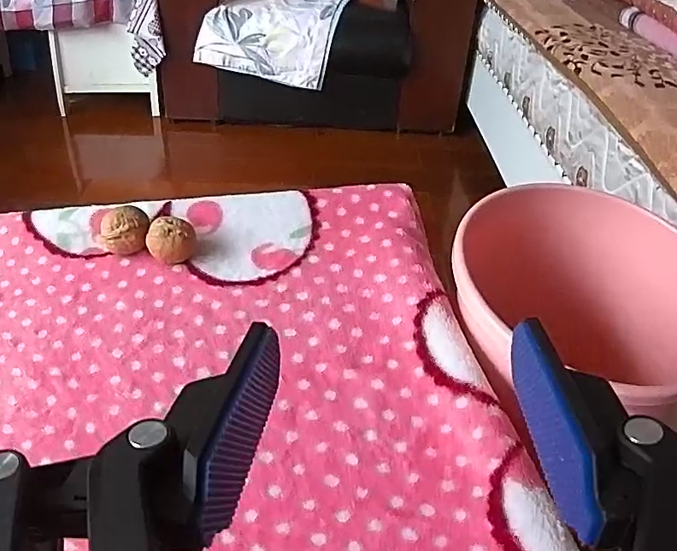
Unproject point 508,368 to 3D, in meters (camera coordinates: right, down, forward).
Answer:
(0.103, 0.060, 0.313)

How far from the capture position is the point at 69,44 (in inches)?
56.73

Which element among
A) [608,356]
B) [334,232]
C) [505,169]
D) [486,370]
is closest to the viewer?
[486,370]

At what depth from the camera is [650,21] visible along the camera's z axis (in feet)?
3.045

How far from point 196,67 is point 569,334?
133.0 cm

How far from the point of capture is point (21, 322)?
32.3 centimetres

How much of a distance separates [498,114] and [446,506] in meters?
1.186

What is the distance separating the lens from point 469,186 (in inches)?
55.06

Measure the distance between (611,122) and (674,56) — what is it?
1.249ft

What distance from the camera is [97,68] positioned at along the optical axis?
1506 mm

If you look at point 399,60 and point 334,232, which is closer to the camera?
point 334,232

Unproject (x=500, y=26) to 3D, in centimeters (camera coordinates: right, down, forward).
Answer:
(41.1, -63.5, 120.3)

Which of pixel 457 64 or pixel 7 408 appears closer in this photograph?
pixel 7 408

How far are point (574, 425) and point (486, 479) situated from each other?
19.7cm

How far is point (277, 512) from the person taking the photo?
25.1 centimetres

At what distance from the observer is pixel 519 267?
448mm

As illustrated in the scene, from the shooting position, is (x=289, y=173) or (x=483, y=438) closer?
(x=483, y=438)

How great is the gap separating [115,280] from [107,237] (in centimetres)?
3.2

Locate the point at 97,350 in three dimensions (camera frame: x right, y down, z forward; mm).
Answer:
(-156, 52, 316)

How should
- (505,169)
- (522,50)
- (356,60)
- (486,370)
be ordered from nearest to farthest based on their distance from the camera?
(486,370) → (522,50) → (505,169) → (356,60)

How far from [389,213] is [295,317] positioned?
0.425 feet

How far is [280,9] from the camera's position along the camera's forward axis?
1338 millimetres

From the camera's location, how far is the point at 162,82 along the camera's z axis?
1476 millimetres
